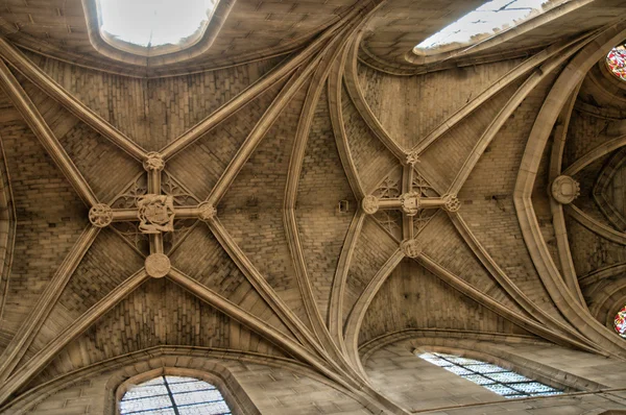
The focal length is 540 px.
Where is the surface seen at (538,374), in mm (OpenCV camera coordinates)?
(4922, 3649, 11844)

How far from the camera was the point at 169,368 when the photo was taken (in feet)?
39.9

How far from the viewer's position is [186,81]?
12055 mm

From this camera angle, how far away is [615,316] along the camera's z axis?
14.9 meters

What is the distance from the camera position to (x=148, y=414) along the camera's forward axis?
965 cm

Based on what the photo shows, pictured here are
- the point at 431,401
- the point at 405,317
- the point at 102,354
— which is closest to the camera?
the point at 431,401

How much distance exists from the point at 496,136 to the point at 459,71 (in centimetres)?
227

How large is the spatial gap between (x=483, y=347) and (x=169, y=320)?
7.84 meters

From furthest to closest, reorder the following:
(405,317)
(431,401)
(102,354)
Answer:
(405,317) → (102,354) → (431,401)

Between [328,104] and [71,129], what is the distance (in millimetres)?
5725

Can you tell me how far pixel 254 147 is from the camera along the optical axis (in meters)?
13.0

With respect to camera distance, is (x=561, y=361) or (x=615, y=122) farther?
(x=615, y=122)

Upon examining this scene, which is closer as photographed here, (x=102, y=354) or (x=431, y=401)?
(x=431, y=401)

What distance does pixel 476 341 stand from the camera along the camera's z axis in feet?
46.8

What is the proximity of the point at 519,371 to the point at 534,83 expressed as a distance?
23.2 ft

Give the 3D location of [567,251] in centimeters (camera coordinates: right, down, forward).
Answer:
(731, 128, 1564)

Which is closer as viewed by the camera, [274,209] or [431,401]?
[431,401]

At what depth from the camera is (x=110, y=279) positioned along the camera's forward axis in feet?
41.7

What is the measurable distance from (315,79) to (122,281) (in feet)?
21.2

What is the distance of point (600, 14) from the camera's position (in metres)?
11.7

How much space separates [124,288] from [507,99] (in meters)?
10.6

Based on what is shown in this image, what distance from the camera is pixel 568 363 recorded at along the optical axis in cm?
1216

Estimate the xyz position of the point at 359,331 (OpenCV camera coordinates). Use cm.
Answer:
(117, 311, 1366)
